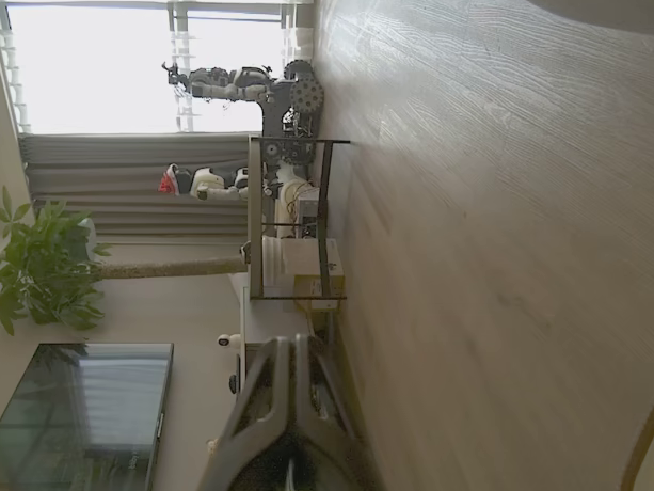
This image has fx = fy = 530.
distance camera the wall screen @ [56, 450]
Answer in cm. roughly 230.7cm
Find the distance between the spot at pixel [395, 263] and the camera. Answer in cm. roughly 177.5cm
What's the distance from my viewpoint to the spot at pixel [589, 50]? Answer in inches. roughly 30.5in
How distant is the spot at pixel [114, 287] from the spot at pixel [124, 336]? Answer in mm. roughly 564mm
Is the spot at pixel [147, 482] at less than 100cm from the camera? no
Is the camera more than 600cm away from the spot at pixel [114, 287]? no
